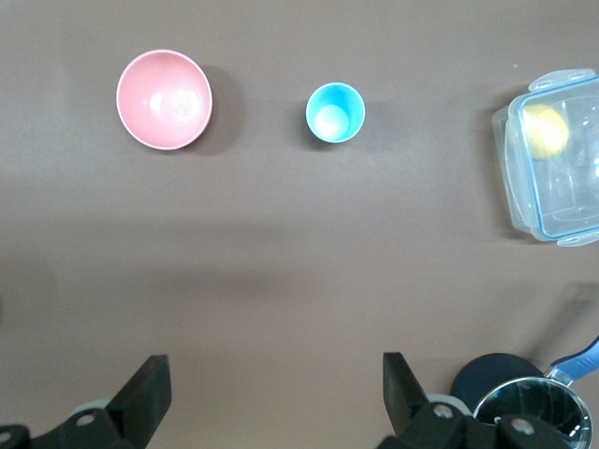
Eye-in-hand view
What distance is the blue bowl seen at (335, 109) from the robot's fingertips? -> ~44.8 centimeters
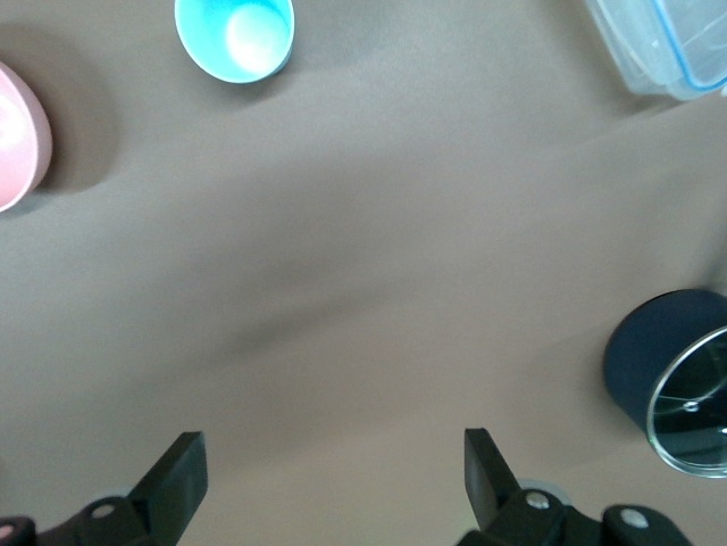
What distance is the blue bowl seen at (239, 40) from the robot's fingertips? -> ~32.6 centimeters
